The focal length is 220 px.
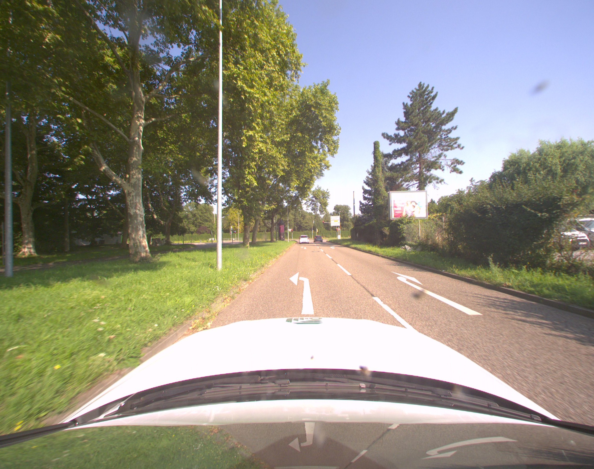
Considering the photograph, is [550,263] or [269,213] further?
[269,213]

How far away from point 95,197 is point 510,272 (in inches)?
1870

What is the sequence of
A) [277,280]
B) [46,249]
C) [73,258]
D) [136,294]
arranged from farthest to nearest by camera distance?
[46,249], [73,258], [277,280], [136,294]

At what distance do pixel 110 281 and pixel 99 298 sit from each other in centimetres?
195

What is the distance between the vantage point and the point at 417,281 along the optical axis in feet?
22.3

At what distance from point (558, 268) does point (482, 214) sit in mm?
2677

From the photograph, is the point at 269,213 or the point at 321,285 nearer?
the point at 321,285

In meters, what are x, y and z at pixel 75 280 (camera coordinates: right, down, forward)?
(-5.84, 1.21, 5.76)

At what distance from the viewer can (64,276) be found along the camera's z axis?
690 centimetres

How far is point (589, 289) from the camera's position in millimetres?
4490

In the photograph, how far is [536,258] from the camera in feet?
22.8

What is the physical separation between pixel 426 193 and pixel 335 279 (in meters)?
24.6

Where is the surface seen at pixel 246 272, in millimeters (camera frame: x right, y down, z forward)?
(-1854, 1319, 7480)

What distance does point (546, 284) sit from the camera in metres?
5.10

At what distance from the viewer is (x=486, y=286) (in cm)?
628

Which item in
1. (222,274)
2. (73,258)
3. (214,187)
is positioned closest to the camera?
(222,274)

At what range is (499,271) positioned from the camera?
7053 mm

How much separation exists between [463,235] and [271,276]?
28.9 feet

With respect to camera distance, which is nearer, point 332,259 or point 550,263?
point 550,263

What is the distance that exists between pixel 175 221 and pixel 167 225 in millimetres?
6030

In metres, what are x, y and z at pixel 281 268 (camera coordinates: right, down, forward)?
(-0.87, 1.55, 10.00)

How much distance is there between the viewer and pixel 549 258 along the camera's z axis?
6633 mm

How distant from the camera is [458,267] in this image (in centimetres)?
811
